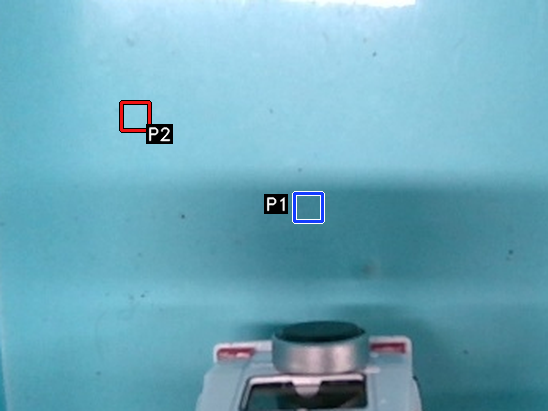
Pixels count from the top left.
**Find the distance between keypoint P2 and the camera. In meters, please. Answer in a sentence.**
The depth of keypoint P2 is 0.176 m.

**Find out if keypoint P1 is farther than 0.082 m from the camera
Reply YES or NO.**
YES

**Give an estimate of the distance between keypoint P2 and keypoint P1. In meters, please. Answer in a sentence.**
The Euclidean distance from keypoint P2 to keypoint P1 measures 0.053 m.

